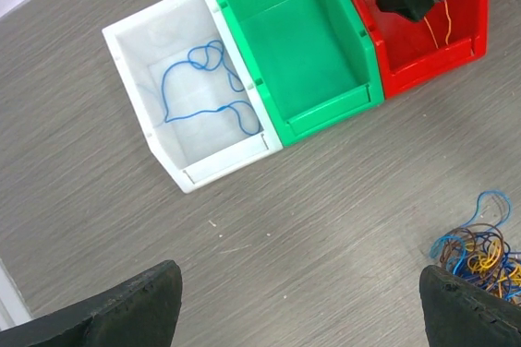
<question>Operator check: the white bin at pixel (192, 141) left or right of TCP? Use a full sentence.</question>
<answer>Compared with the jaws, the white bin at pixel (192, 141) is off to the left.</answer>
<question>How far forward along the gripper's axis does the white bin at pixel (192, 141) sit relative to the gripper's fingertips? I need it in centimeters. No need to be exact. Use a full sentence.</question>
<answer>Counting only the direction the gripper points, the white bin at pixel (192, 141) is ahead of the jaw tips by 29 centimeters.</answer>
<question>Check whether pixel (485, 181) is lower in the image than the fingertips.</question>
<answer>No.</answer>
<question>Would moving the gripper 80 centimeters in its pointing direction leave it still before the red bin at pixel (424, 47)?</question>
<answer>No</answer>
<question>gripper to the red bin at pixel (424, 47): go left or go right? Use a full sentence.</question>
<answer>To grasp the red bin at pixel (424, 47), the jaws have to slide right.</answer>
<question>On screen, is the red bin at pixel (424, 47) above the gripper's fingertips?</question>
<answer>Yes.</answer>
